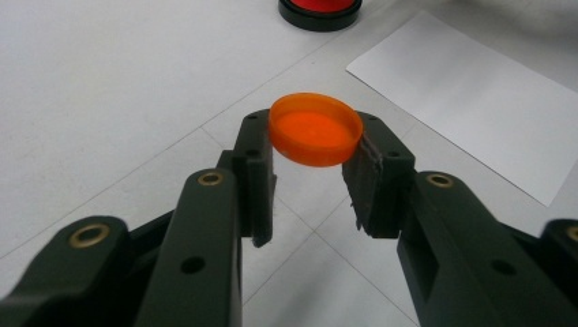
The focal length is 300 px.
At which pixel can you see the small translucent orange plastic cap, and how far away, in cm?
(315, 127), 10.7 cm

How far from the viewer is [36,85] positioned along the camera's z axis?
0.612 ft

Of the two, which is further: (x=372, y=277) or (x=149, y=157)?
(x=149, y=157)

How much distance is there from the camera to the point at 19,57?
199mm

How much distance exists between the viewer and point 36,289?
0.049 meters

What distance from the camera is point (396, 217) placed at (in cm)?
8.9

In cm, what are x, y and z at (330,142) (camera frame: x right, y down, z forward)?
(1.5, -0.7, 10.1)

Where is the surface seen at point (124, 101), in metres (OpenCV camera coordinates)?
(-0.101, -0.038, 0.183)

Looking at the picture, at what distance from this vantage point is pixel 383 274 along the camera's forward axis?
135mm

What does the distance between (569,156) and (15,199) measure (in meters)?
0.305

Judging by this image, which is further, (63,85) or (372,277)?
(63,85)

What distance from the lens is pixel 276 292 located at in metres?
0.128

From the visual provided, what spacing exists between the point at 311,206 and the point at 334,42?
5.41 inches

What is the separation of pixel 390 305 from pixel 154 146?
0.144m

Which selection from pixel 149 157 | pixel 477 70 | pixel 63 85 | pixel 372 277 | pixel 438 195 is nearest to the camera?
pixel 438 195

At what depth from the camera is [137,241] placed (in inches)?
2.75

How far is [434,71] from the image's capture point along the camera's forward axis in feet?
0.693

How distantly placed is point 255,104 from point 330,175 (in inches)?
2.64
